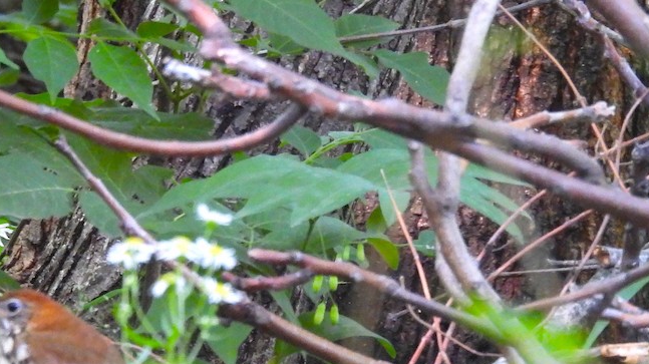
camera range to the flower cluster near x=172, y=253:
1.5 meters
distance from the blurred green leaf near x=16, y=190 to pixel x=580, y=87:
0.7 meters
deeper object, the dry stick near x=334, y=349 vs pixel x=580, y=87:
pixel x=580, y=87
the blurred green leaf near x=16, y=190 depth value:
1.8 meters
